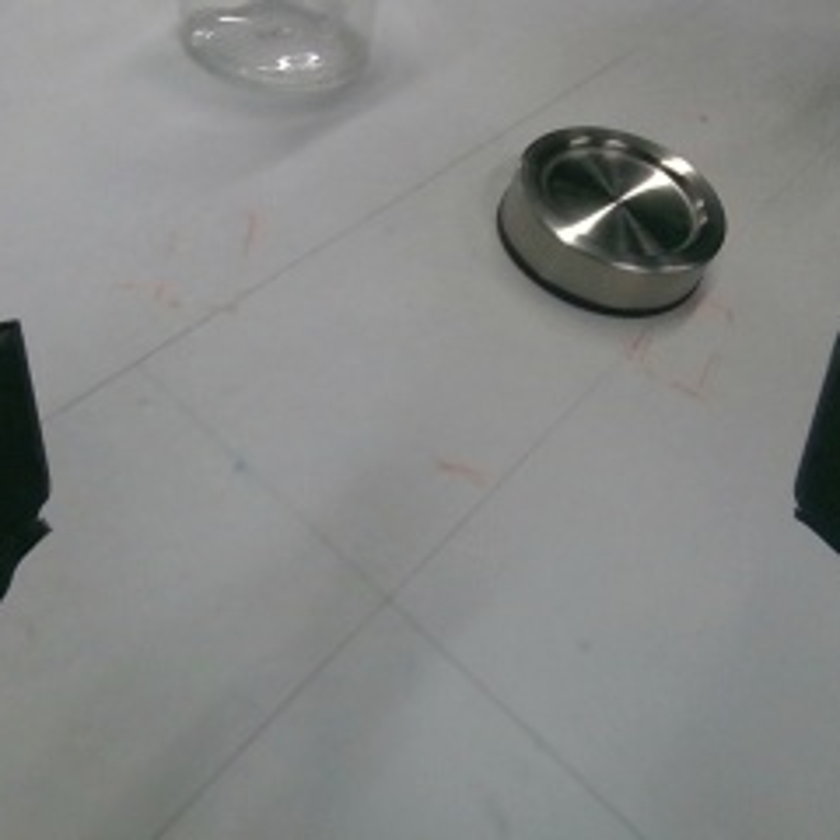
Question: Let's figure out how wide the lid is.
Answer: About 67 mm.

